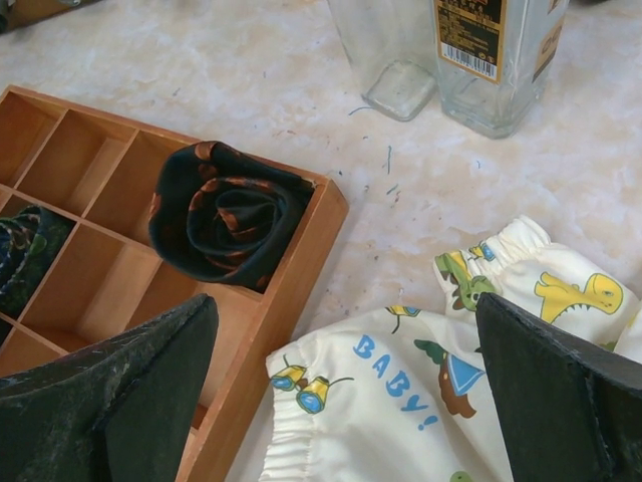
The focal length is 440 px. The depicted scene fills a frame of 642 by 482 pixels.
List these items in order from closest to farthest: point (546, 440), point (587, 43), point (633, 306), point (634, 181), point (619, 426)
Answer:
point (619, 426) < point (546, 440) < point (633, 306) < point (634, 181) < point (587, 43)

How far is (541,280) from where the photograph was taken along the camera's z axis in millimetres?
238

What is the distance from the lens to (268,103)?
386 mm

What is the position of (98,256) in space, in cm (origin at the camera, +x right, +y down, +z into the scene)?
(-17.4, 1.2, 35.6)

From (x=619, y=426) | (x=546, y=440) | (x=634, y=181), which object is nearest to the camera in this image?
(x=619, y=426)

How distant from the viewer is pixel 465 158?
12.23 inches

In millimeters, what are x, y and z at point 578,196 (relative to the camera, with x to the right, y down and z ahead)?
(172, -30, 276)

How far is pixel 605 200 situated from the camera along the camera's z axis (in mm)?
269

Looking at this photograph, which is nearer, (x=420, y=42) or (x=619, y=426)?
(x=619, y=426)

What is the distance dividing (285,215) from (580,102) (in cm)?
22.8

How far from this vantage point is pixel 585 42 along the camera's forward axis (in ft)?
1.026

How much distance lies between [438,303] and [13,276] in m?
0.294

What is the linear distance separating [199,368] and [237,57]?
35.7cm

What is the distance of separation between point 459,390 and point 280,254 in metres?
0.129

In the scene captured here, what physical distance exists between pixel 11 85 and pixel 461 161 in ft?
1.356

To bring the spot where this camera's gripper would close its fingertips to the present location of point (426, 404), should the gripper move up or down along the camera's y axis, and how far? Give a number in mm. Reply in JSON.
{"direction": "down", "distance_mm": 64}

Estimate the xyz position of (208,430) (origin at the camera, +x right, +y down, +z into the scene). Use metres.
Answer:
(-0.063, 0.107, 0.249)

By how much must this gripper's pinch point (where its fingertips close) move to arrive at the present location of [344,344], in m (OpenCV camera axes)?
(0.005, 0.040, 0.108)

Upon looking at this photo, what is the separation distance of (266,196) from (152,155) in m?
0.141

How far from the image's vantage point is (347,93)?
0.364 meters

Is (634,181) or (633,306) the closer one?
(633,306)

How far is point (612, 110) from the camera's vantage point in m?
0.288

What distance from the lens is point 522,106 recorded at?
28.4 cm

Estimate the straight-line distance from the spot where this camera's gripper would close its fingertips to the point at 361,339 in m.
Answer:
0.111

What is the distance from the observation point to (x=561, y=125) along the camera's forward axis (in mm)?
296

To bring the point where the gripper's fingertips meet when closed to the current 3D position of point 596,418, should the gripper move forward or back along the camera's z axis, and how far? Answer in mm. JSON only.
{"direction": "back", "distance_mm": 76}

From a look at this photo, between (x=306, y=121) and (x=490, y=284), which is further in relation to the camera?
(x=306, y=121)
